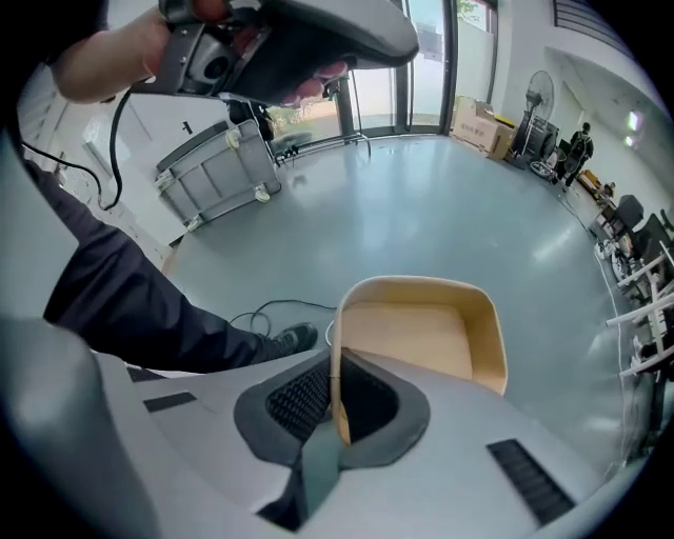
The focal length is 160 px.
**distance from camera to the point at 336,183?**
1.179 m

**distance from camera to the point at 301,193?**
1.182 m

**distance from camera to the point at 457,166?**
1.165 m

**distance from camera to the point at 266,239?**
0.960 m

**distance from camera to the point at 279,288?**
0.758 m

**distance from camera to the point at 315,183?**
1.228 m

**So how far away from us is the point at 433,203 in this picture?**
0.917 m

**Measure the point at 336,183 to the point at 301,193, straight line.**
0.288 m

